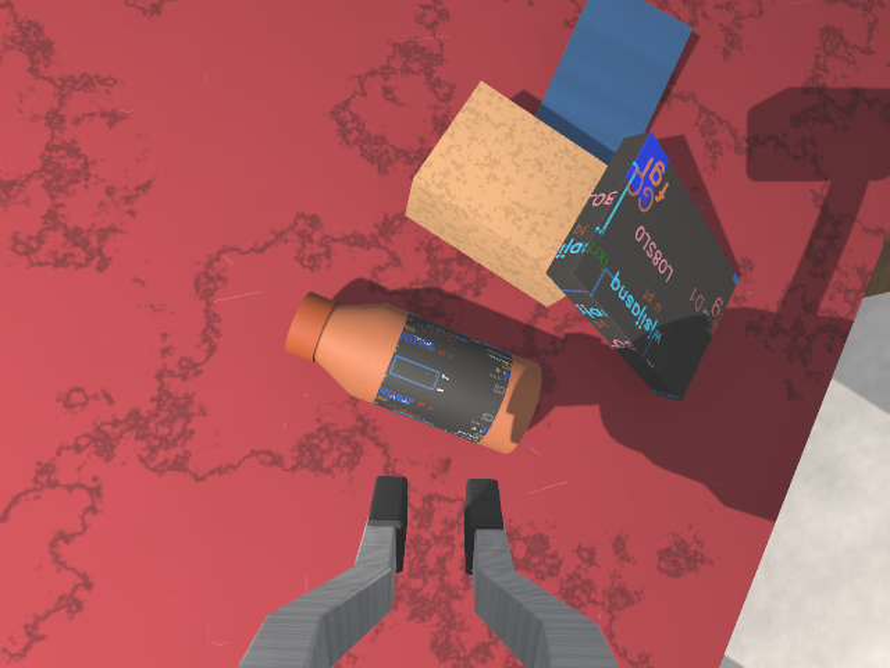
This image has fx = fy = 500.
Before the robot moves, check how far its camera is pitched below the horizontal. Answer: ~77°
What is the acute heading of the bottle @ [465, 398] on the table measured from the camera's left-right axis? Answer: ~20°
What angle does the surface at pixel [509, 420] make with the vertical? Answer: ~65°
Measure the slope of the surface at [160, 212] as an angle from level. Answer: ~0°
